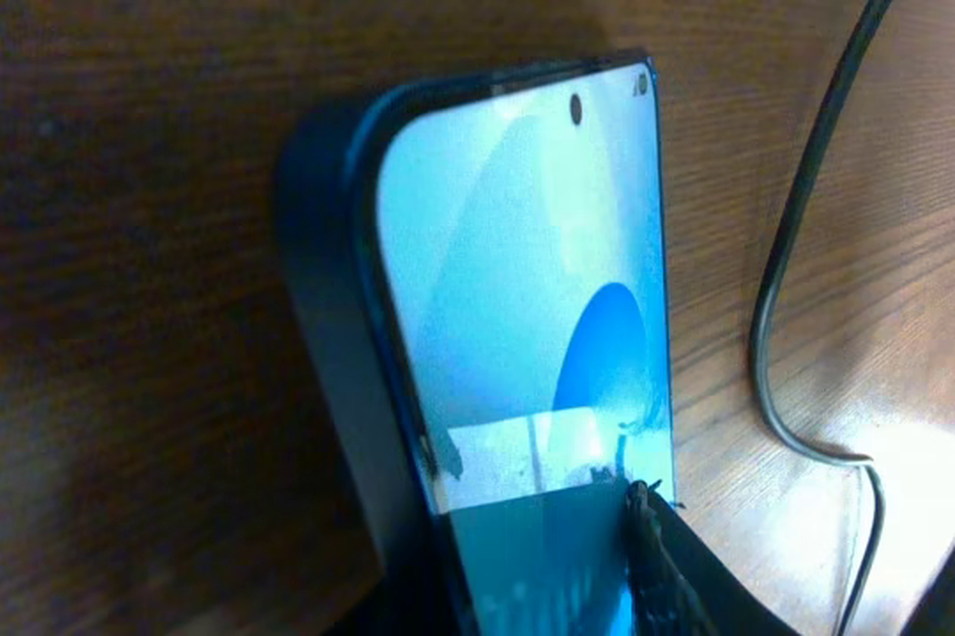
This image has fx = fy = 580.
[INFO] shift to point the jaws at the phone at (467, 196): Left 1.0 centimeters / up 5.6 centimeters
